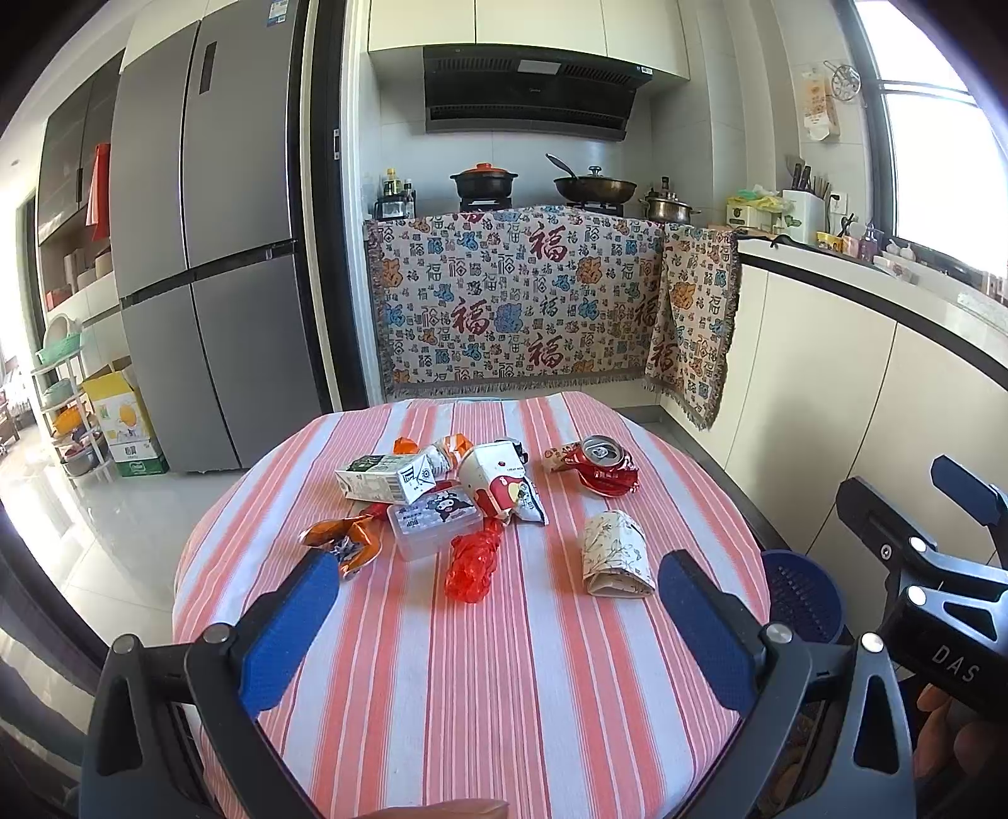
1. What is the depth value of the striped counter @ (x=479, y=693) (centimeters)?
24.8 centimeters
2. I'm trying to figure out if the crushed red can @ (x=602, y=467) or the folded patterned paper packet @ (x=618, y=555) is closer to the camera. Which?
The folded patterned paper packet
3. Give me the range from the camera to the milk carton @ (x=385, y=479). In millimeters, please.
383 millimeters
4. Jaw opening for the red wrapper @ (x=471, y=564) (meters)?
0.042 meters
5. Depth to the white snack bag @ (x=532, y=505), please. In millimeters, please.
408 millimeters
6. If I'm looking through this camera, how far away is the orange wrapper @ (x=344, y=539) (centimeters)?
32.6 centimeters
